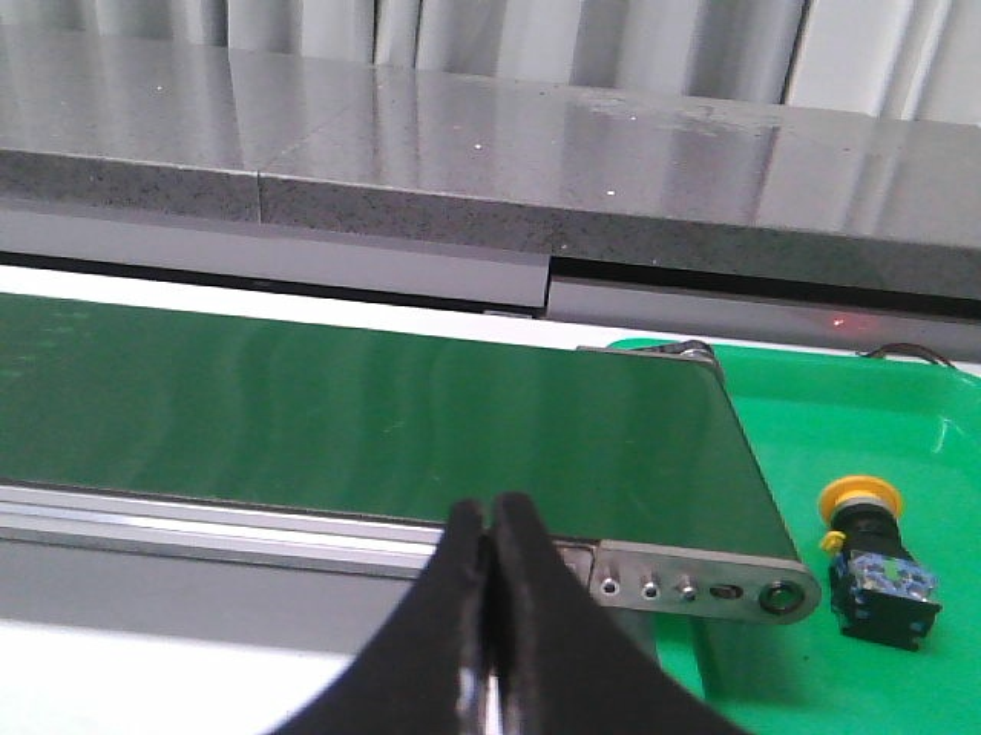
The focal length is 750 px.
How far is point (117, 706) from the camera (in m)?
0.272
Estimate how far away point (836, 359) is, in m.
0.500
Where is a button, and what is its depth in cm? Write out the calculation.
Pixel: (869, 553)
Opposite edges: (866, 476), (891, 646)
Size in pixels = √((891 - 866)² + (646 - 476)²) = 172 px
Actual size ≈ 8.2 cm
Depth = focal length · actual size / size in pixels = 750 · 8.2 / 172 = 35.8 cm
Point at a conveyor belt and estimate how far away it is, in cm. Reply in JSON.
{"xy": [385, 427], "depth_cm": 32.4}
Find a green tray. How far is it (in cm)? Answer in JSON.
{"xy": [860, 427], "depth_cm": 48.3}
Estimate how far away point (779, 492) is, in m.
0.419
